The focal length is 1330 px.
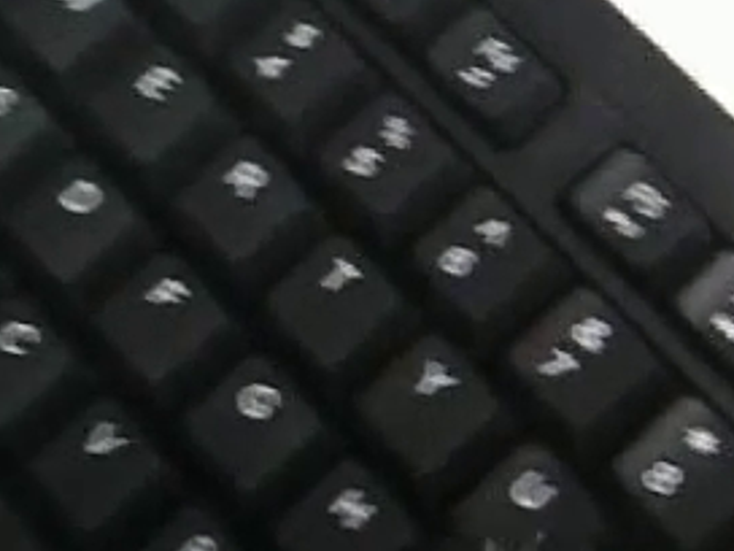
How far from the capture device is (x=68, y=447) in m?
0.18

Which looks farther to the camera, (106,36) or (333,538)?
(106,36)

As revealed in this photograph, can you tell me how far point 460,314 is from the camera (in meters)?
0.17

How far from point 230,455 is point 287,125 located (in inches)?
1.79

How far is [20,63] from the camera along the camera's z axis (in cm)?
19.6

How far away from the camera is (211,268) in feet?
0.60

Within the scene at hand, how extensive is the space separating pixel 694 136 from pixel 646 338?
0.03 meters

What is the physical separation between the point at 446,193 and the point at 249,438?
4.2 cm

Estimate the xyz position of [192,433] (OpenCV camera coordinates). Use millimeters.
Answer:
(-22, 21, 175)

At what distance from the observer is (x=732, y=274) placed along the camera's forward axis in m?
0.17

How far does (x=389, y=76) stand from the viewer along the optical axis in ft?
0.61

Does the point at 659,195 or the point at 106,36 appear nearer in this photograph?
the point at 659,195

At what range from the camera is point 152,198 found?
186 millimetres

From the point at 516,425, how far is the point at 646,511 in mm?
20

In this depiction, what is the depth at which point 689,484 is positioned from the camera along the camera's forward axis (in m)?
0.16

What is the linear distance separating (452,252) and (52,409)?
57 millimetres

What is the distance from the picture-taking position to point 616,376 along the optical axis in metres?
0.17

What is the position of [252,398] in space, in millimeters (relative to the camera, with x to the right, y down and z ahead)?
(-15, 16, 175)

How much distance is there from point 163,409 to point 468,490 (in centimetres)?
4.2

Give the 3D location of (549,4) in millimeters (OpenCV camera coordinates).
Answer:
(25, -37, 184)
